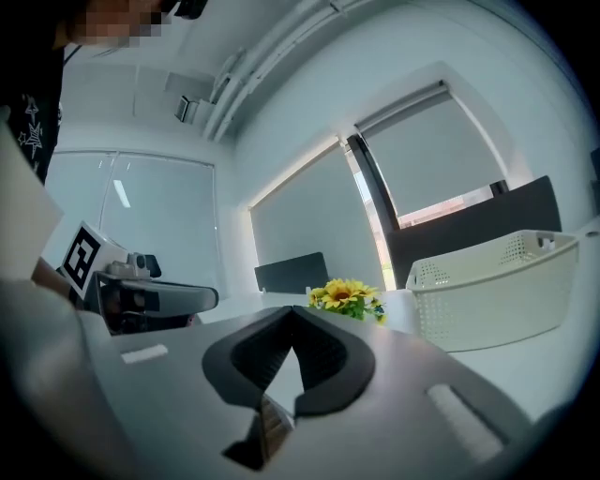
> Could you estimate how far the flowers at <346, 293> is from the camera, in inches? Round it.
12
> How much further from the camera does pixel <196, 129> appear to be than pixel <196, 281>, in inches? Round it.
9
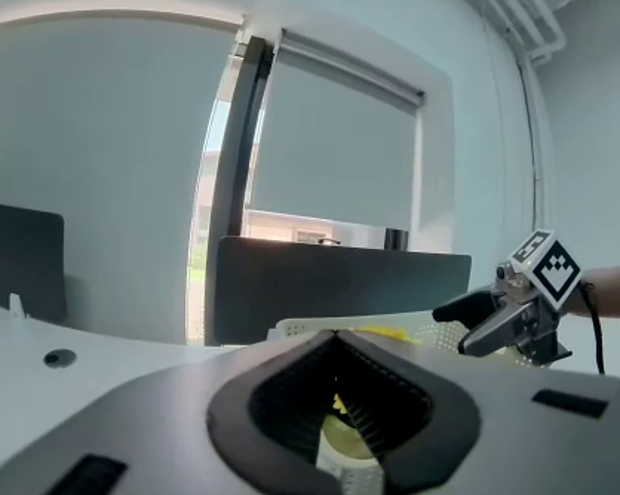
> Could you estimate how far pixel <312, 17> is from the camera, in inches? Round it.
21
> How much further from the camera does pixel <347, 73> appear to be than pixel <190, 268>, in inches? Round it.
5
